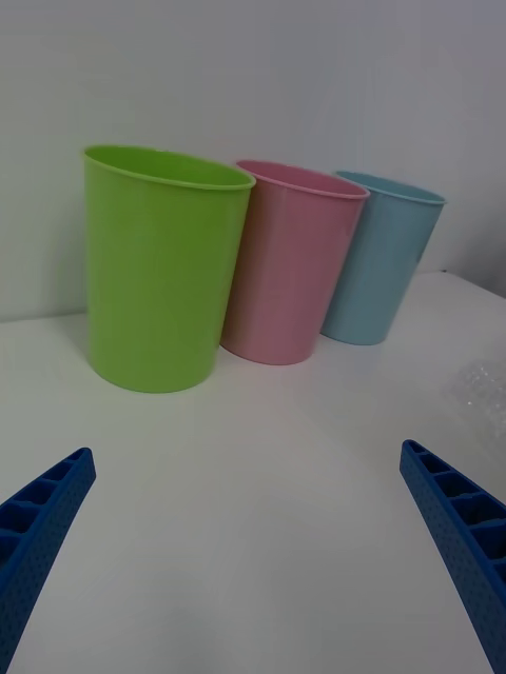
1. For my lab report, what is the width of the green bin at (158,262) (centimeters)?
~13.6 centimeters.
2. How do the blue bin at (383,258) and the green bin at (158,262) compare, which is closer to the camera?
The green bin.
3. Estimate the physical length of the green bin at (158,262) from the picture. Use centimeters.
~25.1 centimeters.
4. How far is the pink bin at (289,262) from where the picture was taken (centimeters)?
~45.0 centimeters.
